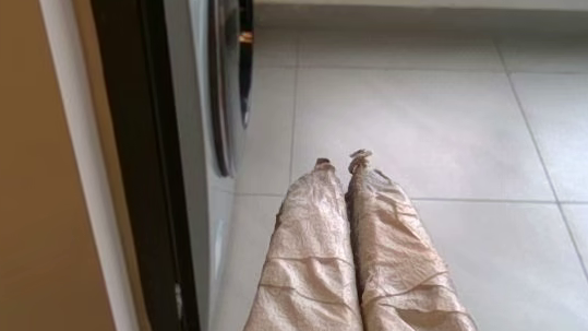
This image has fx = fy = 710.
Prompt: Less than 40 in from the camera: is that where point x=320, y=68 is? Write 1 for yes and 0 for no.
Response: 0

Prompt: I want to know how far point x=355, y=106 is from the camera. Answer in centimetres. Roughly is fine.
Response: roughly 202 cm

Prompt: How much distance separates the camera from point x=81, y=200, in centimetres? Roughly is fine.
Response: roughly 55 cm

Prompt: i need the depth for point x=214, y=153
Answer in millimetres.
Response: roughly 1083 mm

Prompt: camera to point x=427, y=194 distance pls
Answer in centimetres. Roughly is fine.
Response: roughly 169 cm

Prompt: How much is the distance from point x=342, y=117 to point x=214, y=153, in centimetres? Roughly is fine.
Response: roughly 94 cm

